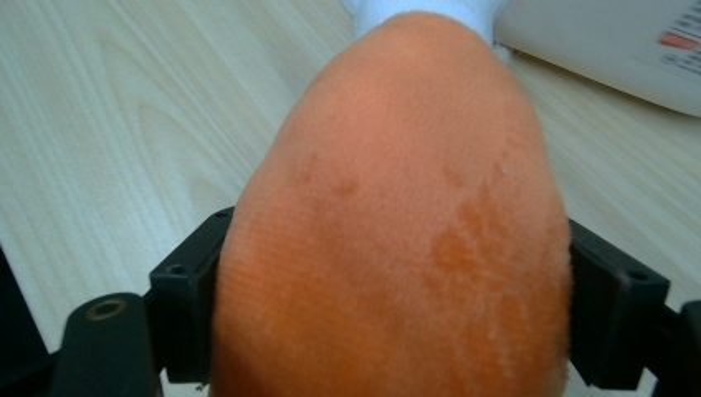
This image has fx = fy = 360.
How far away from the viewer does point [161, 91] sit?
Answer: 152mm
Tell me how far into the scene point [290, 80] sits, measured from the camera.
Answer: 151mm
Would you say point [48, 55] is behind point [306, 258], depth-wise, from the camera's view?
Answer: yep
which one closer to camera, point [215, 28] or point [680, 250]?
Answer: point [680, 250]
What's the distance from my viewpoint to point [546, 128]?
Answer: 140mm
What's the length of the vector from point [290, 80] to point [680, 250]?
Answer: 158mm
